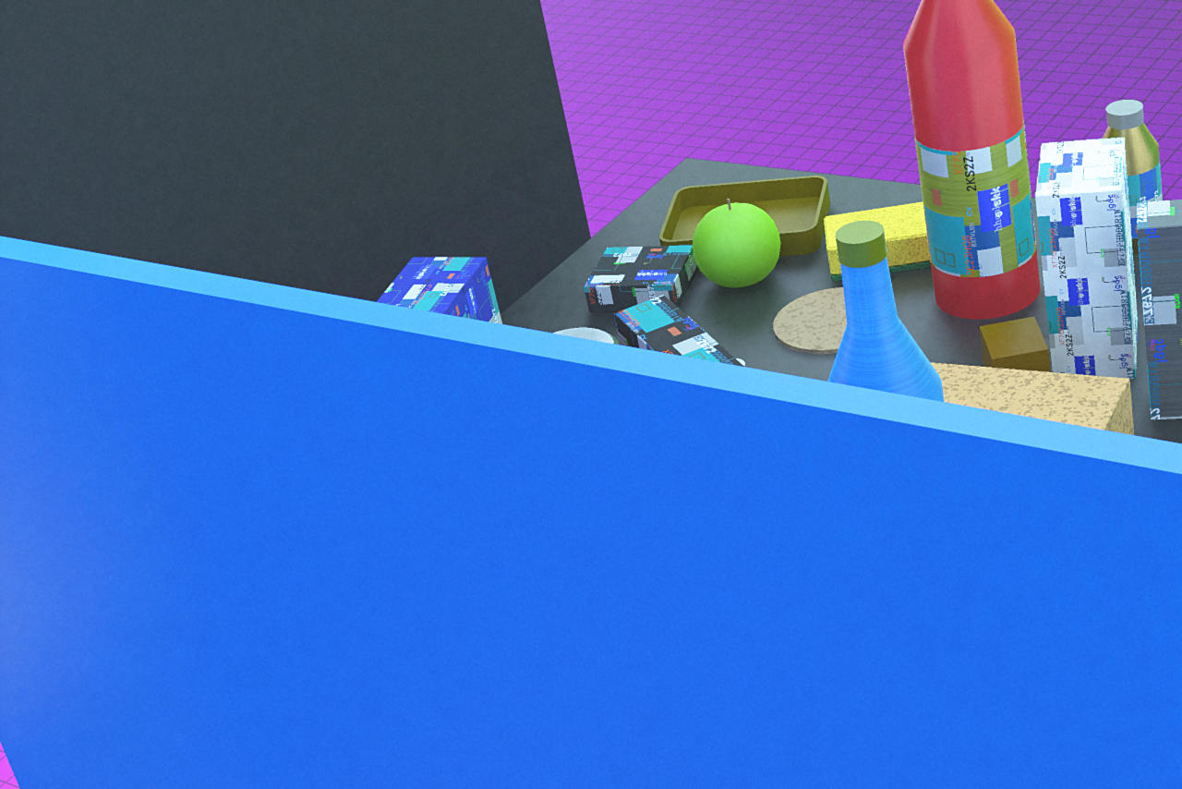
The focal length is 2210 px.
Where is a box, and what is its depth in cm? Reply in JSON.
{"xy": [640, 276], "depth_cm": 195.3}
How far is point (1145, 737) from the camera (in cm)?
95.7
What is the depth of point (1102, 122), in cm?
400.4
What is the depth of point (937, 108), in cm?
174.2
